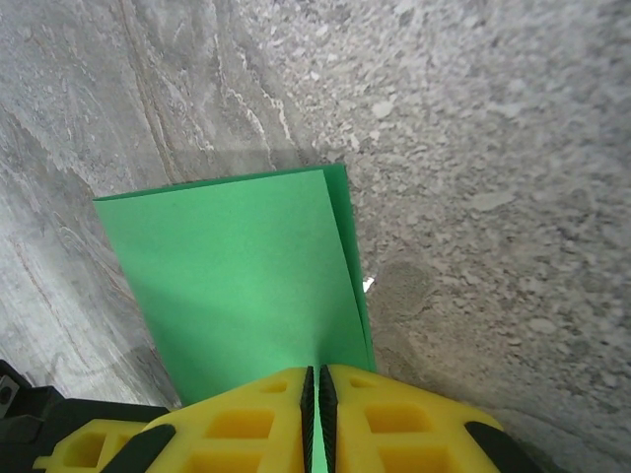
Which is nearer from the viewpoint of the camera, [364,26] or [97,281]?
[364,26]

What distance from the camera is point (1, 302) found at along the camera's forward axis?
1.347ft

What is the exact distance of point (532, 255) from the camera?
56mm

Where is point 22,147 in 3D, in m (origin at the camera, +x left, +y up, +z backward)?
(0.155, 0.047, -0.200)

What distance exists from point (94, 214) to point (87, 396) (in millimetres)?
184

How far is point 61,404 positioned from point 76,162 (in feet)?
0.31

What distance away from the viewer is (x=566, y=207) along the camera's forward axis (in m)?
0.05

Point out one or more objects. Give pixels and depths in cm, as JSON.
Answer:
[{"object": "paper", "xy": [237, 277], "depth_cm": 10.1}]

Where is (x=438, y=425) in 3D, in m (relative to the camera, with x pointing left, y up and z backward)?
(-0.020, -0.031, -0.063)

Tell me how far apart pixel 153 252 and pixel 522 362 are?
0.348ft

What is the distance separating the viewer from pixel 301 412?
0.07m

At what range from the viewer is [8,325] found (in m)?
0.43

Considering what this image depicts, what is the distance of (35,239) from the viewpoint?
0.783ft

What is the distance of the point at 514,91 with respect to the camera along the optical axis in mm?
51

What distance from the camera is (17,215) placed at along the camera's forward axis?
0.826 ft

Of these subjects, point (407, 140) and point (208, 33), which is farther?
point (208, 33)

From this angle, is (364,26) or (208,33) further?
(208,33)

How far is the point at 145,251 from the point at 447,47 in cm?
10.8
